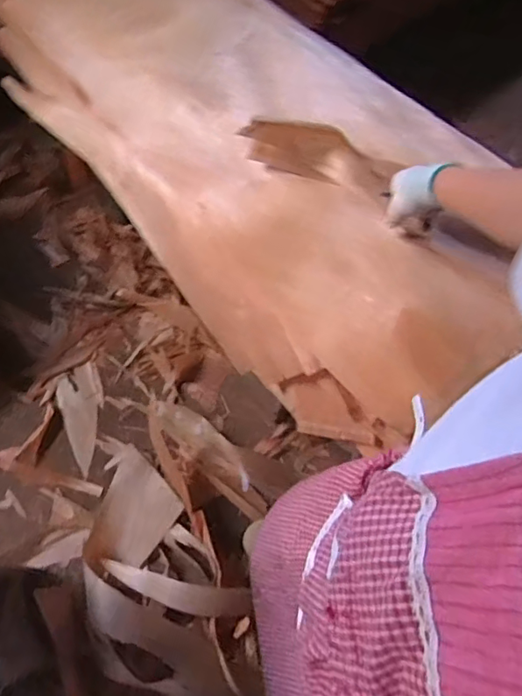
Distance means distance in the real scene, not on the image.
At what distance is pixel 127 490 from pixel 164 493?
3.92 inches

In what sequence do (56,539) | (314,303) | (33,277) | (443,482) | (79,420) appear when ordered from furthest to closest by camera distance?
(33,277)
(79,420)
(56,539)
(314,303)
(443,482)

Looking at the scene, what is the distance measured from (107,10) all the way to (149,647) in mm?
1382

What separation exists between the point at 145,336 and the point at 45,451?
420mm

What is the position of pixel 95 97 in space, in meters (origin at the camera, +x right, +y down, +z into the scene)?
(-0.340, -0.514, 0.967)

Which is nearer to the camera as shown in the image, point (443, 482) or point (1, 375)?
point (443, 482)

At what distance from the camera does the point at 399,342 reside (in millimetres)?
759

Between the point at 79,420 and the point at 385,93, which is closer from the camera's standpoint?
the point at 385,93

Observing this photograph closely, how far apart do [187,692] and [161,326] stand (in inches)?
34.71

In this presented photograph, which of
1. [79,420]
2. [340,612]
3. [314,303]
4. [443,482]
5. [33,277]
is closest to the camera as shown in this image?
[443,482]

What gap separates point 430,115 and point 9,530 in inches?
53.78

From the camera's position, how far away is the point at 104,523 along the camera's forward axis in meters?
1.356

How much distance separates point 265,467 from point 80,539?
500mm

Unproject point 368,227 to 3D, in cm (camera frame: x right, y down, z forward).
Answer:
(16.1, -19.0, 79.0)

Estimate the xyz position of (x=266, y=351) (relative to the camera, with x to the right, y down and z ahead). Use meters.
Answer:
(0.006, -0.001, 0.868)

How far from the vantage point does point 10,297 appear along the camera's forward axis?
1.589m

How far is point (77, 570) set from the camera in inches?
53.65

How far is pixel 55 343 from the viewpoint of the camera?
61.73 inches

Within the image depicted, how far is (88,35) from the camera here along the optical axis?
102.5 cm

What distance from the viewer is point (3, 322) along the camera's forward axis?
5.140 ft

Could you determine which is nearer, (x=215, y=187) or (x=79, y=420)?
(x=215, y=187)

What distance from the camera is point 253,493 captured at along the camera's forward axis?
4.752ft

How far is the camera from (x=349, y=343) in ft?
2.560
